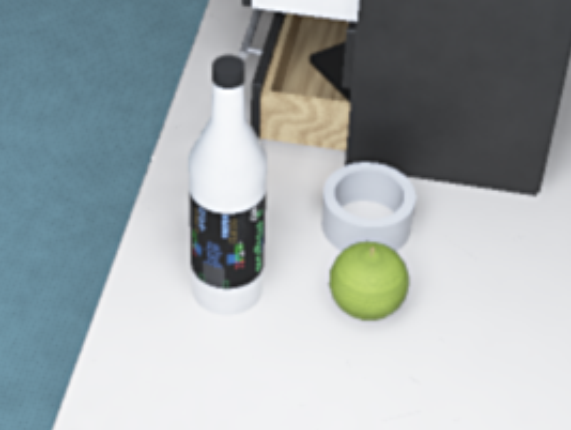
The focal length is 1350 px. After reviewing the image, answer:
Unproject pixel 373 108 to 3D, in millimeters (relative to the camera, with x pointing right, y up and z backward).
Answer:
(97, 118, -1500)

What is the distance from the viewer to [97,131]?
2.739m

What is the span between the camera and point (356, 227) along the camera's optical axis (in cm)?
144.1

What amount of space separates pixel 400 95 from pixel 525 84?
0.134 m

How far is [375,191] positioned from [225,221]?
0.871 ft

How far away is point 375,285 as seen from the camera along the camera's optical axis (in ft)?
4.448

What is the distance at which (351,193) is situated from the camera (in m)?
1.519

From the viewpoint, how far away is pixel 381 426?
131.5 cm

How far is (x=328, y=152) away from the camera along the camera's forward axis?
5.209 feet

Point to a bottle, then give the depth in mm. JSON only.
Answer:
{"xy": [227, 200], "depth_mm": 1288}

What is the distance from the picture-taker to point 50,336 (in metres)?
2.357

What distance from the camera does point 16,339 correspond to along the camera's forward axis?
2.351m

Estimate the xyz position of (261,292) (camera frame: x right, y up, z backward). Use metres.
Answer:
(-0.025, -0.080, -1.423)

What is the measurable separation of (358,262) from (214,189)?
0.178 metres
